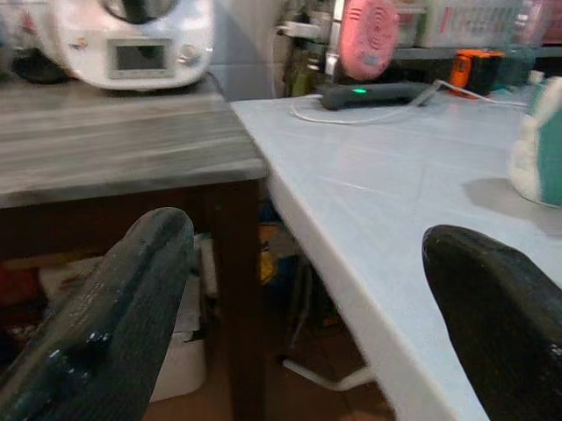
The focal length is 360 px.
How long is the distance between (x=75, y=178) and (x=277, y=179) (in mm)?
203

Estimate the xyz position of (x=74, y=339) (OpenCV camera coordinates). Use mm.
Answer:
(-32, 20, 55)

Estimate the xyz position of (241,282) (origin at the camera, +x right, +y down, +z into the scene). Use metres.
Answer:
(-0.060, 0.098, 0.492)

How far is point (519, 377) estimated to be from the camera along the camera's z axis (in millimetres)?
64

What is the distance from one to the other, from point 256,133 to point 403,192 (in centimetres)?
24.2

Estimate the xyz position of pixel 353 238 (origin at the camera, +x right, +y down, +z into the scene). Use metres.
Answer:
(0.052, 0.020, 0.266)

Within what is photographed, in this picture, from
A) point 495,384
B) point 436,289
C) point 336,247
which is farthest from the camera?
point 336,247

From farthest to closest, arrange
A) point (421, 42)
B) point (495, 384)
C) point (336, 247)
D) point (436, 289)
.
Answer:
point (421, 42) → point (336, 247) → point (436, 289) → point (495, 384)

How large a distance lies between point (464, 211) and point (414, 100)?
1.308ft

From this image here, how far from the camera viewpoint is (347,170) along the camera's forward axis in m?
0.38

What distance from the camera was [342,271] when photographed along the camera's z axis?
24.1cm

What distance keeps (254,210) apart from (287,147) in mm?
91

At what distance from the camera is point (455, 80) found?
727 mm

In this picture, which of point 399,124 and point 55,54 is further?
point 55,54

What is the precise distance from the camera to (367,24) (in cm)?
62.8

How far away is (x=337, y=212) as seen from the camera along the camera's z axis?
0.985 feet

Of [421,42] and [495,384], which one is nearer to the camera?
[495,384]

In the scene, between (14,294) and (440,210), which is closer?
(440,210)

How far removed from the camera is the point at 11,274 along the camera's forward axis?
901mm

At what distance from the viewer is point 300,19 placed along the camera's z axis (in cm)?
79.8

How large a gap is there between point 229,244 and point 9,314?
33.91 inches

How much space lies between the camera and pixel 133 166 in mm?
380

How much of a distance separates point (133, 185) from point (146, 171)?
2.2cm
